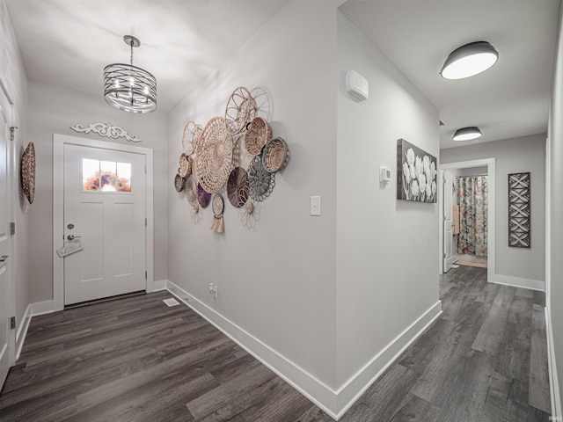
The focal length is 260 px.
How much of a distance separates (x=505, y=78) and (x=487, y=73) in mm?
234

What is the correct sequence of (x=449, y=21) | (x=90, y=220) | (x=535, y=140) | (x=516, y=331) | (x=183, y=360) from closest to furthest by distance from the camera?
1. (x=449, y=21)
2. (x=183, y=360)
3. (x=516, y=331)
4. (x=90, y=220)
5. (x=535, y=140)

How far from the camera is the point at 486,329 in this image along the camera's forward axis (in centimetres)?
261

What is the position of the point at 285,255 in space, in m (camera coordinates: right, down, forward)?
(0.03, 0.32, 1.85)

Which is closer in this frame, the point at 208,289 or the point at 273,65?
the point at 273,65

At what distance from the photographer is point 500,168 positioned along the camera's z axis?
4.26 m

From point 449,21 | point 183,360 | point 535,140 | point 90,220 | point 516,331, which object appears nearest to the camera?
point 449,21

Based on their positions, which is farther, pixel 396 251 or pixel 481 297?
pixel 481 297

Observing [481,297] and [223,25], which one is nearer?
[223,25]

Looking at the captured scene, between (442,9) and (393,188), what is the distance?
47.0 inches

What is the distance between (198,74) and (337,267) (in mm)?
2534

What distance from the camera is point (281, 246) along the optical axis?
1.88 meters

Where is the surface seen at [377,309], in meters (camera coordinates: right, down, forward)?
(0.72, 0.73, 1.92)

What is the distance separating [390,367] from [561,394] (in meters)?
0.97

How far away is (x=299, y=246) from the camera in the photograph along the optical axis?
1.74 meters

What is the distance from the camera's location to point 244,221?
7.30 feet

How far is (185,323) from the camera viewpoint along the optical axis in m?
2.67

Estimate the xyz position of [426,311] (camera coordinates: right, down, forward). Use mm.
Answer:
(1512, 1052, 2684)

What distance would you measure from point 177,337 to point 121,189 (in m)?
2.16

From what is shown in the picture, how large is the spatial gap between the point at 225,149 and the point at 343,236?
140 centimetres

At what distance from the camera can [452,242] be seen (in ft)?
19.1

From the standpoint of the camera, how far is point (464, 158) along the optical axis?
4.65 meters

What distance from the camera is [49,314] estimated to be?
2.93 meters
